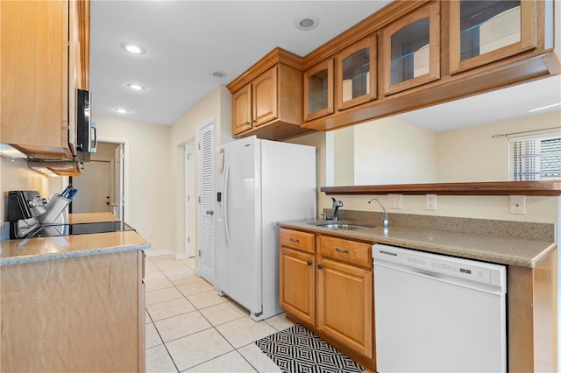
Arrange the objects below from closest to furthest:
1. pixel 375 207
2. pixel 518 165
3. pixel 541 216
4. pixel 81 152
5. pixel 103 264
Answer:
pixel 103 264 < pixel 541 216 < pixel 81 152 < pixel 375 207 < pixel 518 165

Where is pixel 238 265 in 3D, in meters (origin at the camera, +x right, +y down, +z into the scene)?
(-0.42, 0.79, 2.63)

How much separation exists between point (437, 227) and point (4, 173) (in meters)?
2.70

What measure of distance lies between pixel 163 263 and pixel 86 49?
341 centimetres

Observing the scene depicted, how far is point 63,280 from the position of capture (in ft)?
3.75

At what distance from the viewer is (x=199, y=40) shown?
226 centimetres

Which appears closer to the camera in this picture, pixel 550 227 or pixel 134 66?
pixel 550 227

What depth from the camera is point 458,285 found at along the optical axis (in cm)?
125

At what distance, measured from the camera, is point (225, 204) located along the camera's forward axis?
278 centimetres

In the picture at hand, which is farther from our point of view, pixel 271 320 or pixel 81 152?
pixel 271 320

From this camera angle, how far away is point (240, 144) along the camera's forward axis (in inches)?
103

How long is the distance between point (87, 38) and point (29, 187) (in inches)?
47.2

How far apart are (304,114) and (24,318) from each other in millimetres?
2325

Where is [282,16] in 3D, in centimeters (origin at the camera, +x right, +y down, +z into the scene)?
(2, -126, 194)

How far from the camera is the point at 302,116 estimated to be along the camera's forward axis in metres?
2.58

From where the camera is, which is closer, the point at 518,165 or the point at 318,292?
the point at 318,292

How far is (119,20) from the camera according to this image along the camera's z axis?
1.99m

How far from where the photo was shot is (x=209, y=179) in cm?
341

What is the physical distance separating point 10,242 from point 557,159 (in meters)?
4.89

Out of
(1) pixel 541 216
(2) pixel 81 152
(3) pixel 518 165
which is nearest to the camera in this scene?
(1) pixel 541 216

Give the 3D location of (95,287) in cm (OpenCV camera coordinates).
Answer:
(-85, 47, 121)

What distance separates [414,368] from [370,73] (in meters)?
1.90

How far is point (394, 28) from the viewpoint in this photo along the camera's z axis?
180 cm
